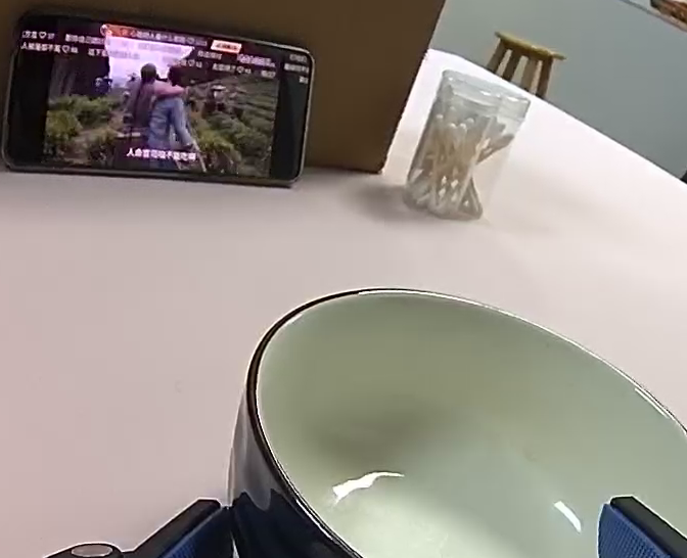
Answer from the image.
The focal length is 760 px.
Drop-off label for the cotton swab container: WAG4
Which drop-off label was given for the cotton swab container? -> It's WAG4
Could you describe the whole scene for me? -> A bowl with a pale green inside and a dark rim sits on a white table, with blue and black gripper fingers at the bottom of the view. Behind it, a phone playing a video leans against a brown cardboard-like surface, next to a clear container of cotton swabs. A wooden stool stands in the background.
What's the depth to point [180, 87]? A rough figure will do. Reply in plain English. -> The estimated depth of point [180, 87] from the camera is 366 mm.
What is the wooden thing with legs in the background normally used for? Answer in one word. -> Sitting
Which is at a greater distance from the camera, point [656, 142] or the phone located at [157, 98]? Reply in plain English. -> In this photo, of point [656, 142] and the phone located at [157, 98], the more distant one is point [656, 142].
